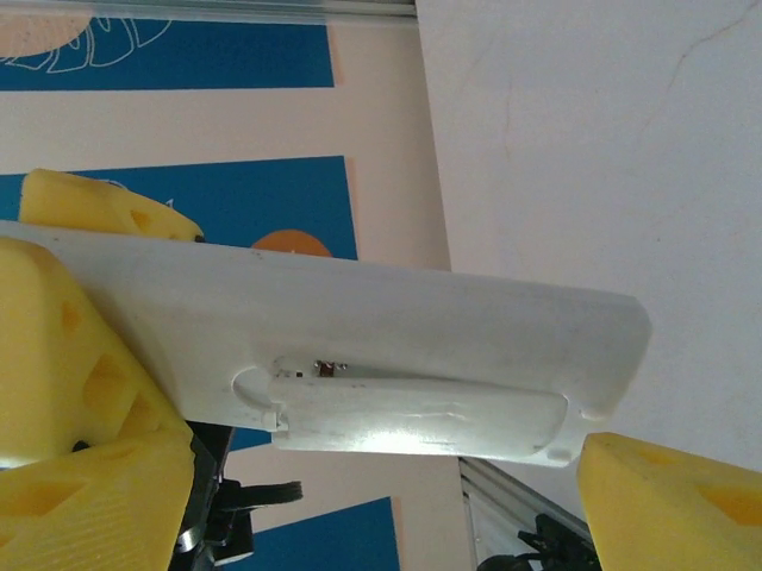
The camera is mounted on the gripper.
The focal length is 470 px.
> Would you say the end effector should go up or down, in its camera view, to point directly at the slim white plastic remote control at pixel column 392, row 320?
up
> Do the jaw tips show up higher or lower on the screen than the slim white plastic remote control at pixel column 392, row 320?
lower
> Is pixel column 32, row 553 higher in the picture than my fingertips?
no
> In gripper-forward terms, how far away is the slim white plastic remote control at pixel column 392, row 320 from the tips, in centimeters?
0.8
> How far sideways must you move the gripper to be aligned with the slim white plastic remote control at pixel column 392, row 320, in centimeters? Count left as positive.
-0.1
